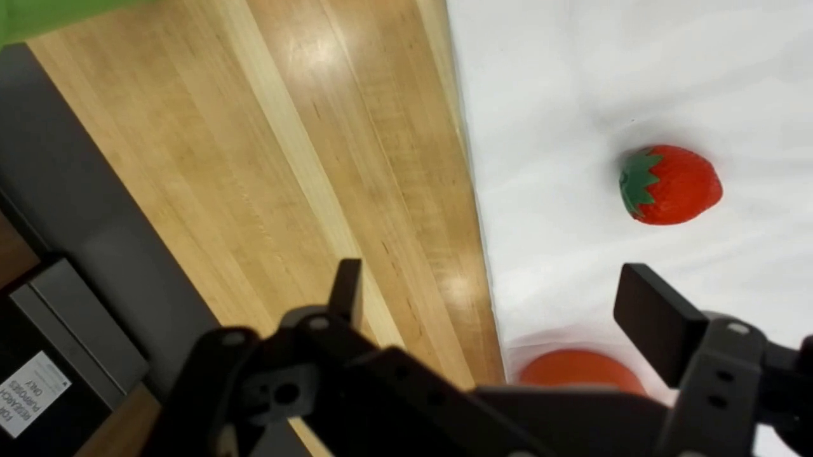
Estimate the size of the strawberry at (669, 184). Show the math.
Actual span ~ 4.4 cm
Edges: (660, 144), (679, 223)
Span in the image = sqrt((679 - 660)**2 + (223 - 144)**2) = 81 px
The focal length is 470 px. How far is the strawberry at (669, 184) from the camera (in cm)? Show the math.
Depth = focal length * actual span / span in the image = 470 * 4.4 / 81 = 25.5 cm
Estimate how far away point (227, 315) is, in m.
0.484
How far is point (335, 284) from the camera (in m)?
0.133
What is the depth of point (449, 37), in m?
0.275
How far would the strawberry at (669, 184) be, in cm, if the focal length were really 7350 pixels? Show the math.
Depth = focal length * actual span / span in the image = 7350 * 4.4 / 81 = 399.3 cm
